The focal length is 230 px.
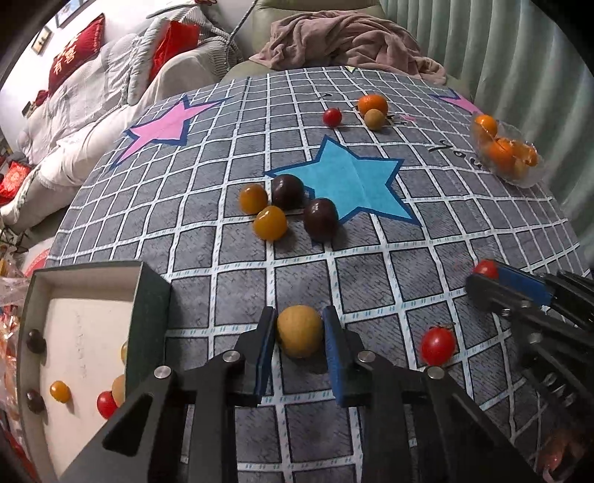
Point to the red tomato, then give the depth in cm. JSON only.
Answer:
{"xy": [486, 268], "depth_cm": 11.1}

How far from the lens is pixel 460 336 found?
115mm

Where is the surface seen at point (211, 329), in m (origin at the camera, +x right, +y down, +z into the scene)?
(-0.054, 0.046, 0.128)

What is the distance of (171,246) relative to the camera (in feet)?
0.534

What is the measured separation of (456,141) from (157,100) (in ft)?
2.955

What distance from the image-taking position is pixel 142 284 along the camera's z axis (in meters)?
0.112

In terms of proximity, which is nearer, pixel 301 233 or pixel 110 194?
pixel 301 233

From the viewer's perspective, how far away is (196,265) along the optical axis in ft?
0.497

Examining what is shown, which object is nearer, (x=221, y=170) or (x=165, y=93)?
(x=221, y=170)

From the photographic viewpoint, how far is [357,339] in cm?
8.8

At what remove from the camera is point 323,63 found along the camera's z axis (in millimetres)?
625

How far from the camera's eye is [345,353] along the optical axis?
76mm

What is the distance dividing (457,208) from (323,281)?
14.2cm

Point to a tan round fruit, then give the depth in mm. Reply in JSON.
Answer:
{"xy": [300, 333], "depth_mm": 99}

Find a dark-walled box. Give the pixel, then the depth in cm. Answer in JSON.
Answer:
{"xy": [149, 316], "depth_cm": 11.3}

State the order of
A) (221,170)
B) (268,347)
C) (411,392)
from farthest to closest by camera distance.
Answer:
(221,170)
(268,347)
(411,392)

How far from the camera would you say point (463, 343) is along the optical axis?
112 millimetres

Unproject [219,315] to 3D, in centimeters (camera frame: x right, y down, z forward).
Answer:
(-5.0, 3.8, 13.3)

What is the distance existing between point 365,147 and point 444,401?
0.227 metres

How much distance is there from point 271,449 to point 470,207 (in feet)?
0.795
